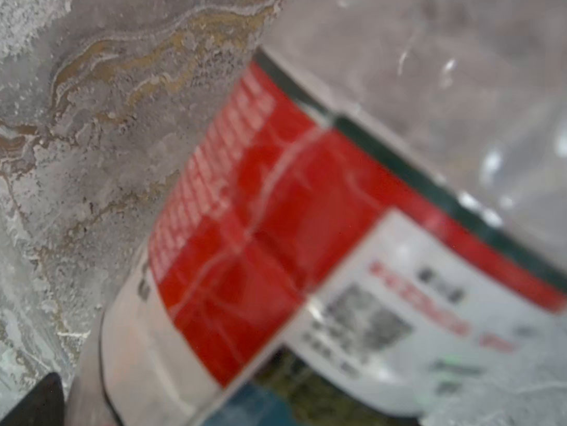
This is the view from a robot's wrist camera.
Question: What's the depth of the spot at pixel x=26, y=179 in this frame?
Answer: roughly 0.12 meters

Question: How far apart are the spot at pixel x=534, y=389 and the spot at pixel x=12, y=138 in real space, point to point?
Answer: roughly 0.19 meters

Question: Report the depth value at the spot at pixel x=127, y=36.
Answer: roughly 0.11 meters

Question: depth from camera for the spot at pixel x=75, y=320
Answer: roughly 0.13 meters

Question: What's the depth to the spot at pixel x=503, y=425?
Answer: roughly 0.12 meters

